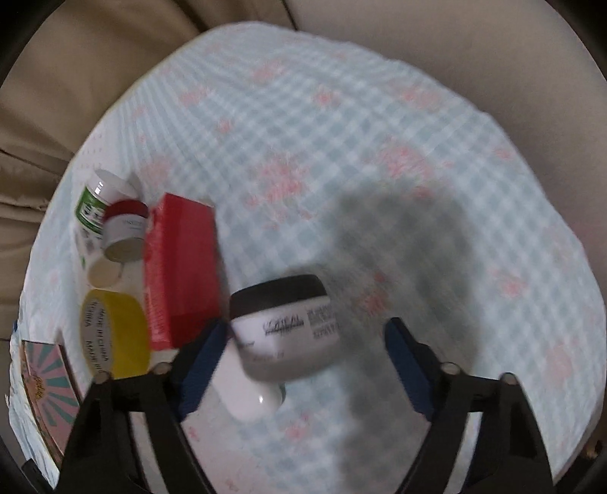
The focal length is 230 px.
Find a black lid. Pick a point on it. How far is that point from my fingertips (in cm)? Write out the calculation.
Where the fingertips would meet: pixel (305, 322), depth ≈ 12.9 cm
Black lid: pixel (279, 292), depth ≈ 10.9 cm
Ahead = object depth − fingertip depth = 10.9 − 12.9 = -2.0 cm
Right of the fingertips ≈ -1.3 cm
Down from the fingertips ≈ -2.0 cm
Total distance = √(ahead² + right² + down²) = √((-2.0)² + (-1.3)² + (-2.0)²) = 3.1 cm
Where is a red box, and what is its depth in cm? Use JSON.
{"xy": [180, 254], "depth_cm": 13.6}
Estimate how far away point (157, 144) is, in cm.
22.0
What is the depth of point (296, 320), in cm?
10.5
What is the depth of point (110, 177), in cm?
17.4
